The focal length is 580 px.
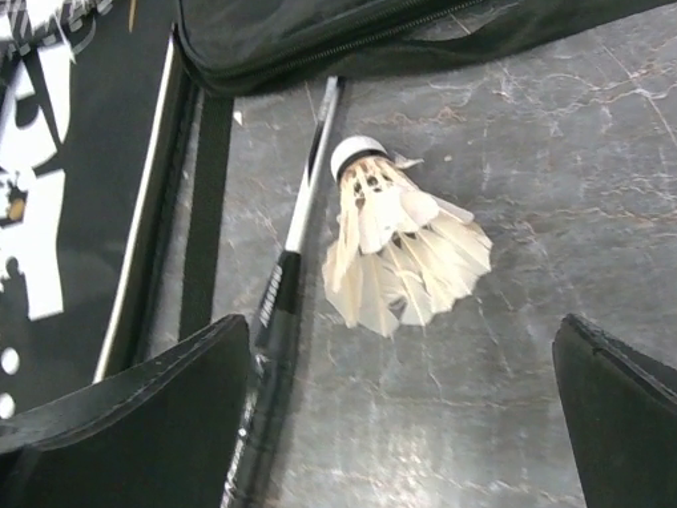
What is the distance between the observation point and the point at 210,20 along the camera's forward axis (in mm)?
303

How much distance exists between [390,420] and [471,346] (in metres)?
0.047

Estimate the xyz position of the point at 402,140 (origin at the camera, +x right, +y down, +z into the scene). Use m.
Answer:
(0.031, -0.053, 0.269)

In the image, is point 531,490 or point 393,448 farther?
point 393,448

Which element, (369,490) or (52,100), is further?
(52,100)

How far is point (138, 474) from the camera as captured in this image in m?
0.092

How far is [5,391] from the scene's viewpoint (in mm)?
328

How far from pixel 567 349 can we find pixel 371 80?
189 mm

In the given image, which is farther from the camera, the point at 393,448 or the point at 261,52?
the point at 261,52

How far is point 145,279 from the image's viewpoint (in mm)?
308

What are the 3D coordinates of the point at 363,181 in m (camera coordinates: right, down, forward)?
(0.011, -0.029, 0.233)

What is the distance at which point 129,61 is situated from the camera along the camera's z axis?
345 mm

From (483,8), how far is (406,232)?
0.396 ft

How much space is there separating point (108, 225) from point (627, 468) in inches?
11.33

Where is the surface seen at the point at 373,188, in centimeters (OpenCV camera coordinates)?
(1.4, -2.6, 22.5)

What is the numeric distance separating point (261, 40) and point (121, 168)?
105mm

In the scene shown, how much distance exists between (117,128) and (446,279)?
0.213 m

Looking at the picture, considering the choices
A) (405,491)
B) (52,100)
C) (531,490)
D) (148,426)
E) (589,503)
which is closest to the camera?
(148,426)

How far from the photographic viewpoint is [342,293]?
21.8cm

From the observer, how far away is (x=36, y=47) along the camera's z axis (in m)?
0.384

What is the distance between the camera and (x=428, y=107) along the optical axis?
26.6 cm

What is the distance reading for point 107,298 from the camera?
1.013 feet

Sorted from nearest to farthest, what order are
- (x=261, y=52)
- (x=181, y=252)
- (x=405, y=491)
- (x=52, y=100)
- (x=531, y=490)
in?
(x=531, y=490) < (x=405, y=491) < (x=261, y=52) < (x=181, y=252) < (x=52, y=100)
